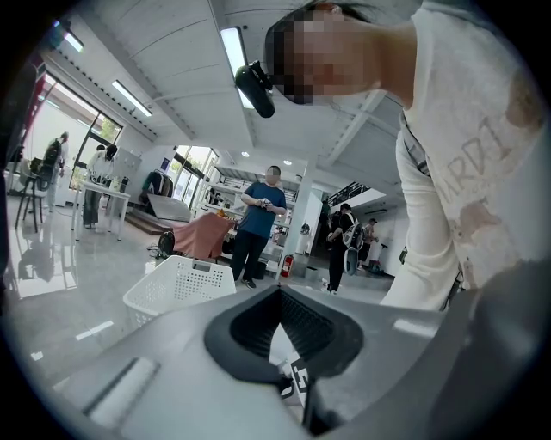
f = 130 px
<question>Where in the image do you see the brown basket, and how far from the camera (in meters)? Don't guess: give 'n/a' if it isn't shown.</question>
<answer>n/a</answer>
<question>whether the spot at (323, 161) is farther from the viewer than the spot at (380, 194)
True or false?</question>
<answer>False</answer>
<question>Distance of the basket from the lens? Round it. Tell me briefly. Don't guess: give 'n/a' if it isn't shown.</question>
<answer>That's 0.4 meters.</answer>
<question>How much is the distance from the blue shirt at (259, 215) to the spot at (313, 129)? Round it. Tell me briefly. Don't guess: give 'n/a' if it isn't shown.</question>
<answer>About 2.0 meters, straight-line.</answer>
